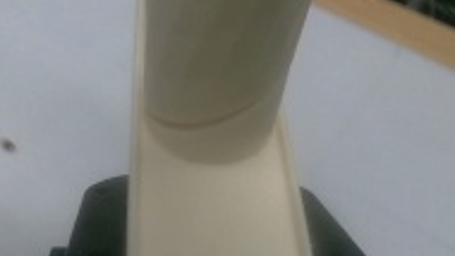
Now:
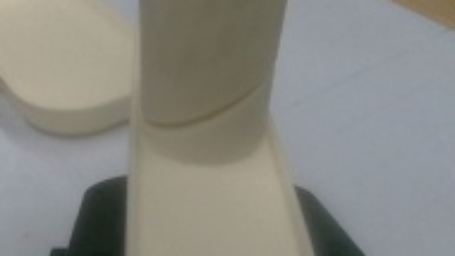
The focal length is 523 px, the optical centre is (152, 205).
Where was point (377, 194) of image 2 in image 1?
[34, 45]
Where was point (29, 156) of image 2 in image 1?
out of view
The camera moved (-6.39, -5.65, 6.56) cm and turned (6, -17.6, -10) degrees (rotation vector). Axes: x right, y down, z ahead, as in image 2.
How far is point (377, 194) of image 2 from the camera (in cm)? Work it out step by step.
Same point in image 1: (34, 45)
Lens distortion: small
Without the rotation = (34, 45) rotated by (-6, 17.6, 10) degrees = (221, 102)
Parallax in x = 221 − 377 = -156 px
Pixels from centre = 221 − 152 = 69 px
Depth = (focal length × move right − pixels from centre × move ahead) ÷ parallax = (523 × (-6.39) − 69 × 6.56) ÷ (-156) = (-3341.97 − 452.64) ÷ (-156) = -3794.61 ÷ (-156) = 24.3 cm
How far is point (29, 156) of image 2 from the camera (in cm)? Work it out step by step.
Same point in image 1: out of view, so can't triangulate
Depth ≈ 25.4 cm
